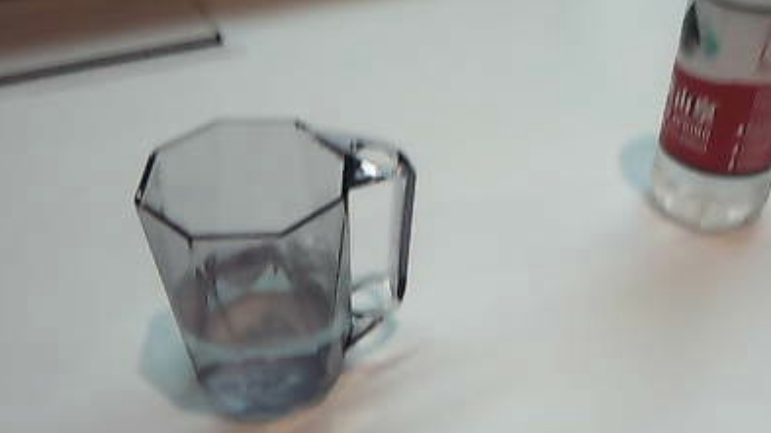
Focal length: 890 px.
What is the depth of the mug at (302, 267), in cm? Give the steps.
Actual span ≈ 11.2 cm
Edge pixels: (249, 121), (339, 369)
Span in the image = √((339 − 249)² + (369 − 121)²) = 264 px
Distance = focal length × actual span / span in the image = 890 × 11.2 / 264 = 37.8 cm
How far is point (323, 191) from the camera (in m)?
0.37
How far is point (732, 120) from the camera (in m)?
0.45
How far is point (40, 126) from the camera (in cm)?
55.2
